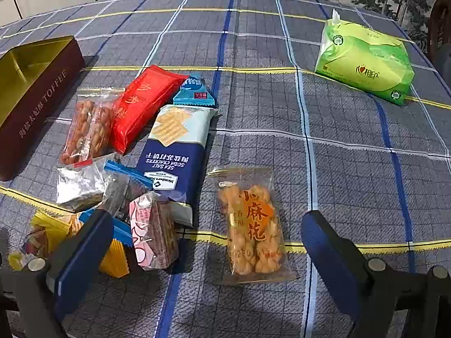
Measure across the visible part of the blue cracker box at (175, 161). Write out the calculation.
Real size ≈ 5.5 cm
Edge pixels: (141, 154), (201, 167)
Size in the image = √((201 - 141)² + (167 - 154)²) = 61 px
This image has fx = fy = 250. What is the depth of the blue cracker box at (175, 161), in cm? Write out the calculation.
Depth = focal length · real size / size in the image = 250 · 5.5 / 61 = 22.5 cm
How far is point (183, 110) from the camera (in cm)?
25.3
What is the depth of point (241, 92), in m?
0.291
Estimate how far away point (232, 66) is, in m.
0.324
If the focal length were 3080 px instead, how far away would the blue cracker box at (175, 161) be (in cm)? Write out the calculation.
Depth = focal length · real size / size in the image = 3080 · 5.5 / 61 = 277.7 cm
